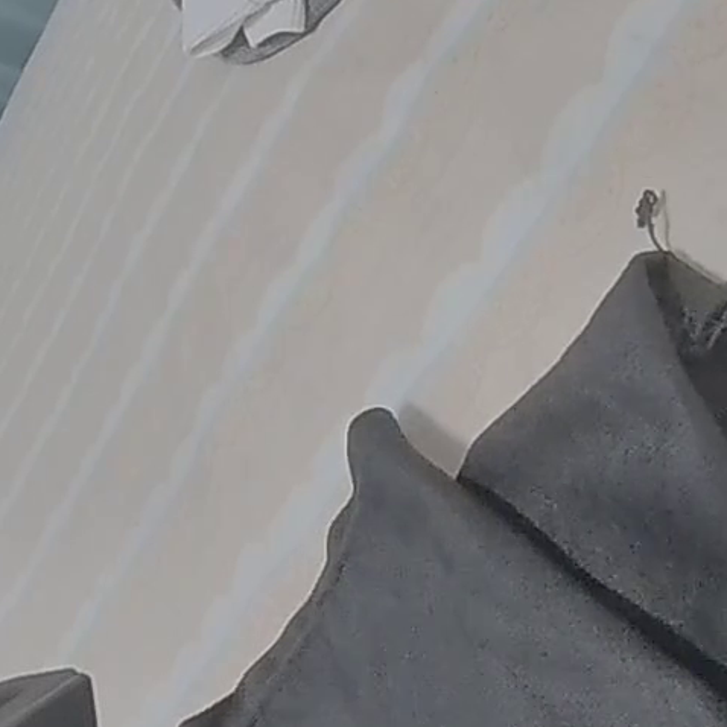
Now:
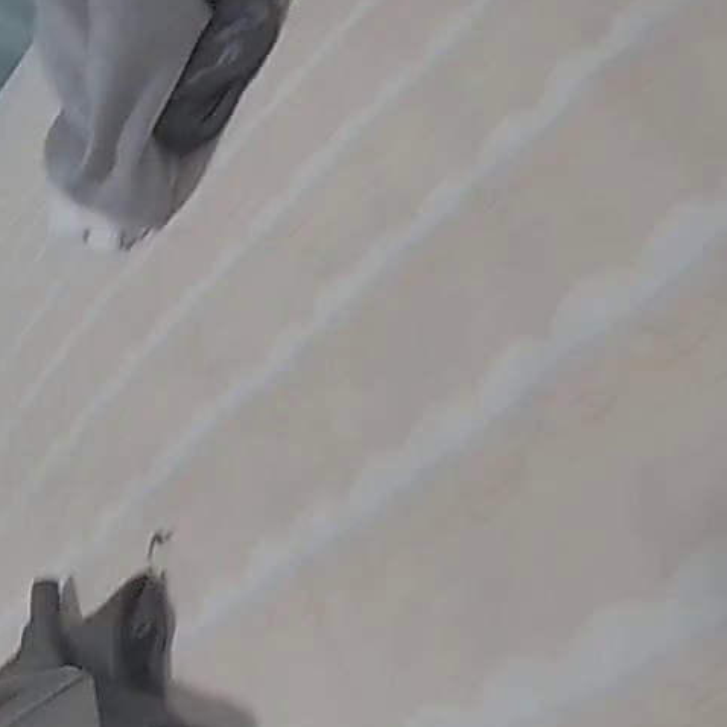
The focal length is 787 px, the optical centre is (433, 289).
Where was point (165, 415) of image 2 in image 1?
[541, 76]
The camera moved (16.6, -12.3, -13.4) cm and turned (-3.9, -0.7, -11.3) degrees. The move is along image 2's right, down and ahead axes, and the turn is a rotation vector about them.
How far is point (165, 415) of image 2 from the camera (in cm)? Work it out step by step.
Same point in image 1: (541, 76)
Lens distortion: too large to triangulate
Estimated depth ≈ 34.2 cm
